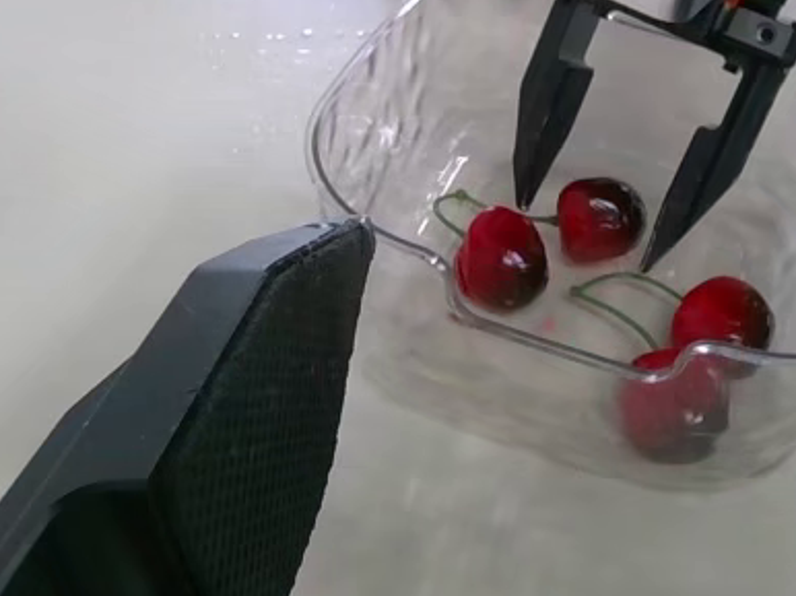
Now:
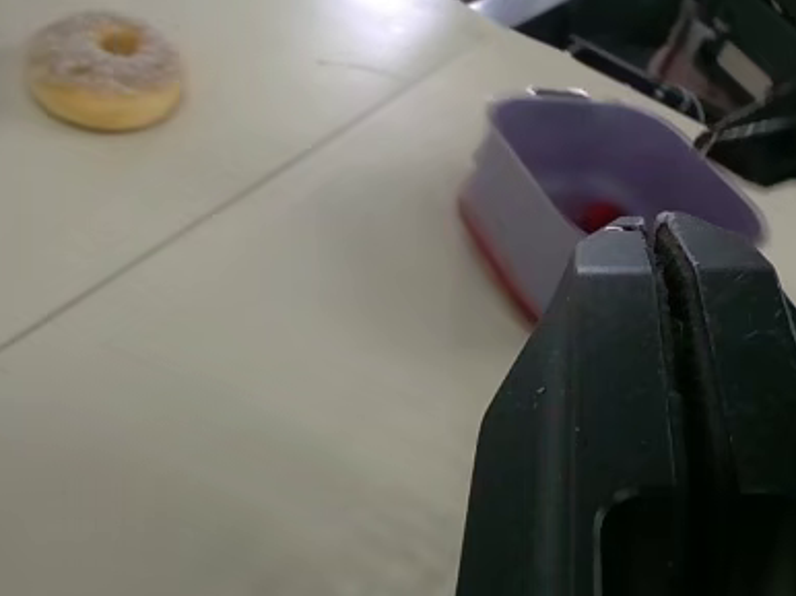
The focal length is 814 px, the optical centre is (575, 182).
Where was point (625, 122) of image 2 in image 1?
out of view
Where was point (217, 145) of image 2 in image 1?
out of view
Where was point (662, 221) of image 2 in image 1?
on the gripper
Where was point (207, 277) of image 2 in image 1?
out of view
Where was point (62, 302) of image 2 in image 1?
out of view
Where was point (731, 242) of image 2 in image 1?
on the gripper
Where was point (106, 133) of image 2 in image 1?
out of view
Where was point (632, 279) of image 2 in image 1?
on the gripper
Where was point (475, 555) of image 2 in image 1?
on the gripper
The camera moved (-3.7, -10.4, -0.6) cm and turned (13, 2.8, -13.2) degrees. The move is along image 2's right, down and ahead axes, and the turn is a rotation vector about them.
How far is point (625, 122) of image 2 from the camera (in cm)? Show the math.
Same point in image 1: out of view, so can't triangulate
Depth ≈ 53.7 cm
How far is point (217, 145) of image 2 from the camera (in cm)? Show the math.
Same point in image 1: out of view, so can't triangulate
Depth ≈ 45.2 cm
